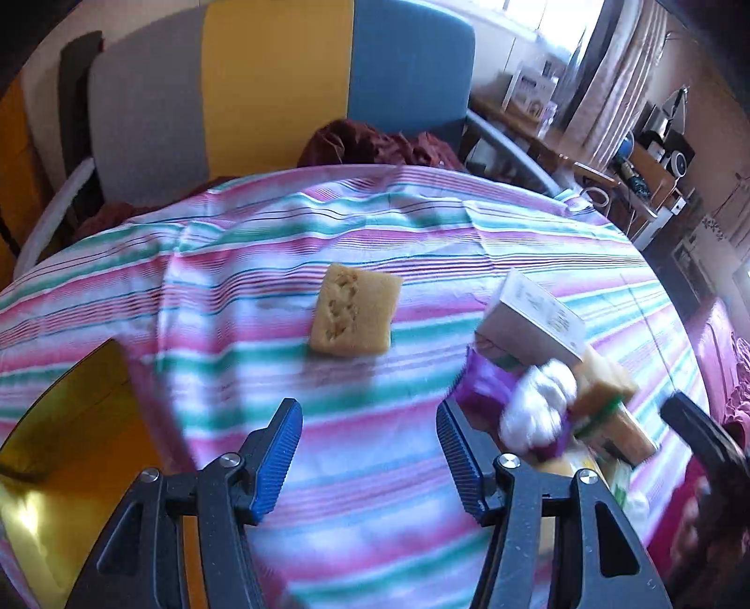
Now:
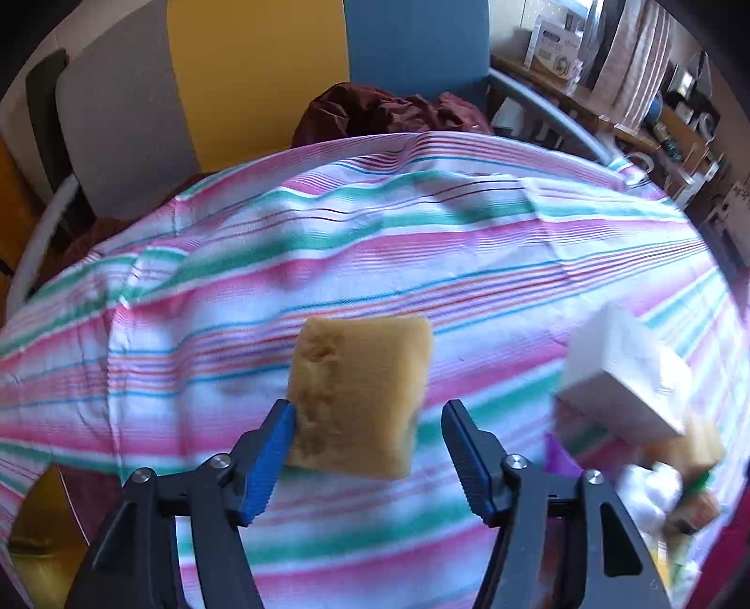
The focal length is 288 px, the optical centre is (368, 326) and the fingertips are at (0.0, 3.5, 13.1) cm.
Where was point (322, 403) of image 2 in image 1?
[344, 308]
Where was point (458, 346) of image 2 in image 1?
[408, 294]
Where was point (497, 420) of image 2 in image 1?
[435, 339]
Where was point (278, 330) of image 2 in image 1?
[299, 272]
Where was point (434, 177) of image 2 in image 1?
[402, 197]
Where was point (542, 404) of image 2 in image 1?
[467, 335]
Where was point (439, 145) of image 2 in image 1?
[409, 175]
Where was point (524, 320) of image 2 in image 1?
[455, 285]
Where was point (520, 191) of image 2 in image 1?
[462, 209]
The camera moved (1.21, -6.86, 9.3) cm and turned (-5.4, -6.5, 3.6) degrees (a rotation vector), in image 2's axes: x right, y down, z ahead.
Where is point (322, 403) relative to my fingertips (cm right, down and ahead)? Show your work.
Same point in image 1: (344, 308)
Lens distortion: small
Without the rotation = (344, 308) rotated by (5.4, 6.5, -3.6) degrees = (375, 281)
Shift in y = 281 - 403 = -122 px
Pixels from centre = 281 - 326 = -45 px
Depth = (focal length * move down - pixels from centre * move ahead) / shift = (288 * (-6.86) - (-45) * 9.3) / (-122) = (-1975.68 - (-418.5)) / (-122) = -1557.18 / (-122) = 12.8 cm
Right of the camera ≈ -2.1 cm
Down from the camera ≈ 3.6 cm
From the fingertips = (right, down, depth) - fingertips = (-2.1, 3.6, 12.8) - (0.0, 3.5, 13.1) = (-2.1, 0.1, -0.3) cm
Between the fingers? maybe
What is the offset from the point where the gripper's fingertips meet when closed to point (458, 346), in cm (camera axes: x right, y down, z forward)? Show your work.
Same point in image 1: (408, 294)
Lens distortion: small
Without the rotation = (408, 294) rotated by (5.4, 6.5, -3.6) degrees = (440, 261)
Shift in y = 261 - 346 = -85 px
Pixels from centre = 261 - 326 = -65 px
Depth = (focal length * move down - pixels from centre * move ahead) / shift = (288 * (-6.86) - (-65) * 9.3) / (-85) = (-1975.68 - (-604.5)) / (-85) = -1371.18 / (-85) = 16.1 cm
Right of the camera ≈ 5.2 cm
Down from the camera ≈ 1.2 cm
From the fingertips = (right, down, depth) - fingertips = (5.2, 1.2, 16.1) - (0.0, 3.5, 13.1) = (5.2, -2.3, 3.0) cm
Between the fingers? no
